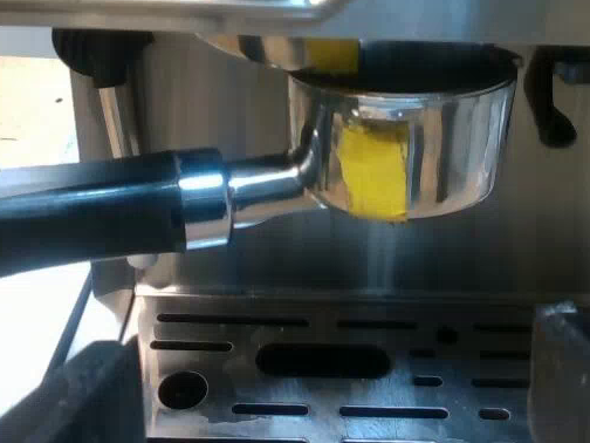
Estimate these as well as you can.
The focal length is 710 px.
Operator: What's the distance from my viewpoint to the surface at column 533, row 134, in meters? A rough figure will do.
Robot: 0.29 m.
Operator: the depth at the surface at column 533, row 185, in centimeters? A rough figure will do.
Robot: 30 cm.
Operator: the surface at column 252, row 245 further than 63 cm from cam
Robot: No.
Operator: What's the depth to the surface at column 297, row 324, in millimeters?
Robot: 320 mm.
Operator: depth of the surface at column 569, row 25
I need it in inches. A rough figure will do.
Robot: 6 in.
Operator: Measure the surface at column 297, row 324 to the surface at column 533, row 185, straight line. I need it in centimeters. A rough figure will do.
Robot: 12 cm.
